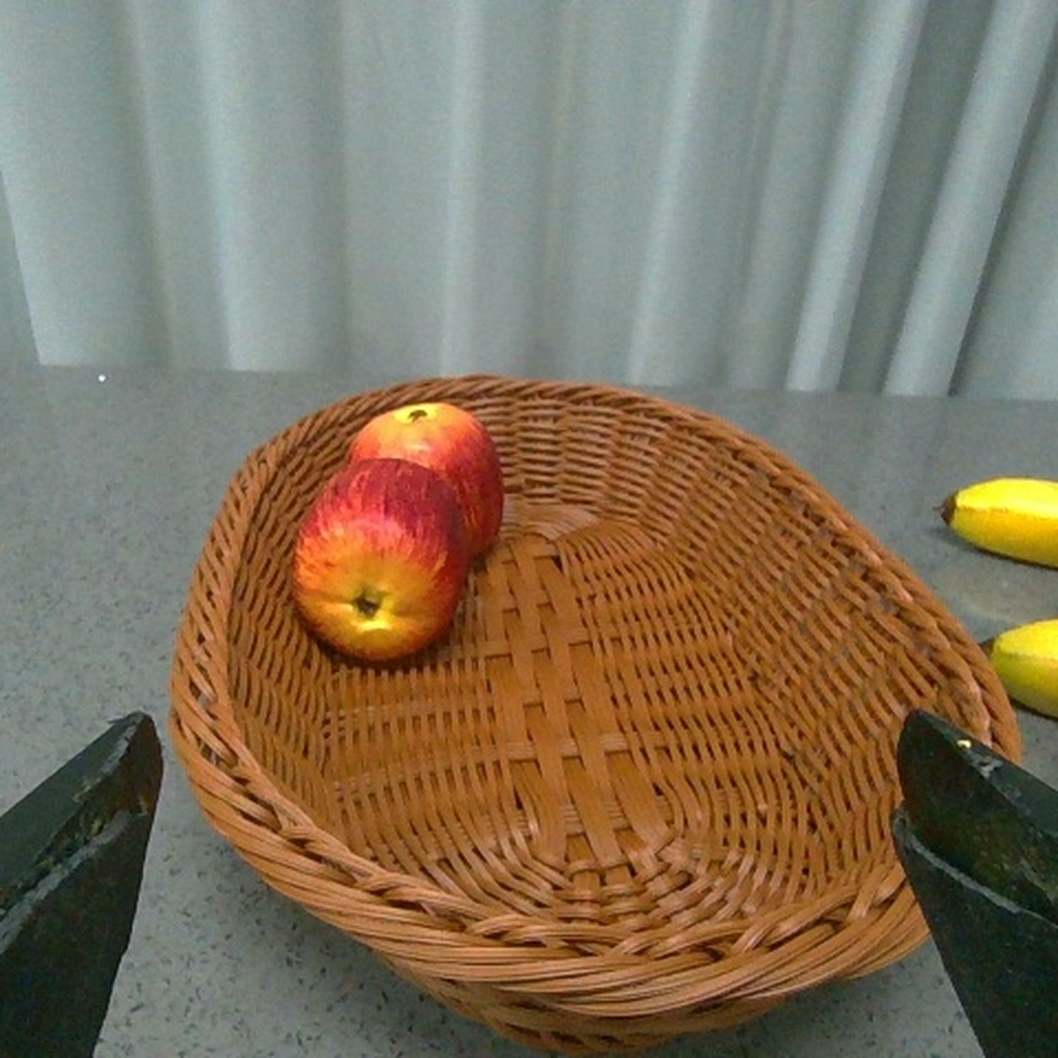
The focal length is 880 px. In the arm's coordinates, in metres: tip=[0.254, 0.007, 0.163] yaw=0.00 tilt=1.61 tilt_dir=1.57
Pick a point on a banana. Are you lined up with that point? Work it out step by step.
Banana: pixel (1050, 523)
Where the gripper would land, going straight down: below the picture
Offset right in the picture ≈ 0.291 m
Offset up in the picture ≈ 0.294 m
Picture right, in the arm's axes = (cos(yaw), sin(yaw)) = (cos(0.00), sin(0.00)) = (1.000, 0.000)
Picture up, in the arm's axes = (-sin(yaw), cos(yaw)) = (0.000, 1.000)
Move = offset right × picture right + offset up × picture up = 0.291 × (1.000, 0.000) + 0.294 × (0.000, 1.000) = (0.291, 0.294) m
Target = tip + move = (0.254, 0.007) + (0.291, 0.294) = (0.545, 0.301) m
Length of the move = √(0.291² + 0.294²) = 0.414 m
Lined up (within 0.02 m)? 0.414 ≥ 0.02, so no
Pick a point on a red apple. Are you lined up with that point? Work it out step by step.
Red apple: pixel (380, 549)
Where the gripper would land, going straight down: below the picture
Offset right in the picture ≈ -0.025 m
Offset up in the picture ≈ 0.186 m
Picture right, in the arm's axes = (cos(yaw), sin(yaw)) = (cos(0.00), sin(0.00)) = (1.000, 0.000)
Picture up, in the arm's axes = (-sin(yaw), cos(yaw)) = (0.000, 1.000)
Move = offset right × picture right + offset up × picture up = -0.025 × (1.000, 0.000) + 0.186 × (0.000, 1.000) = (-0.025, 0.186) m
Target = tip + move = (0.254, 0.007) + (-0.025, 0.186) = (0.229, 0.193) m
Length of the move = √((-0.025)² + 0.186²) = 0.188 m
Lined up (within 0.02 m)? 0.188 ≥ 0.02, so no
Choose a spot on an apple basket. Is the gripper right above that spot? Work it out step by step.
Apple basket: pixel (596, 816)
Where the gripper would land, going straight down: below the picture
Offset right in the picture ≈ 0.043 m
Offset up in the picture ≈ 0.118 m
Picture right, in the arm's axes = (cos(yaw), sin(yaw)) = (cos(0.00), sin(0.00)) = (1.000, 0.000)
Picture up, in the arm's axes = (-sin(yaw), cos(yaw)) = (0.000, 1.000)
Move = offset right × picture right + offset up × picture up = 0.043 × (1.000, 0.000) + 0.118 × (0.000, 1.000) = (0.043, 0.118) m
Target = tip + move = (0.254, 0.007) + (0.043, 0.118) = (0.297, 0.125) m
Length of the move = √(0.043² + 0.118²) = 0.126 m
Lined up (within 0.02 m)? 0.126 ≥ 0.02, so no
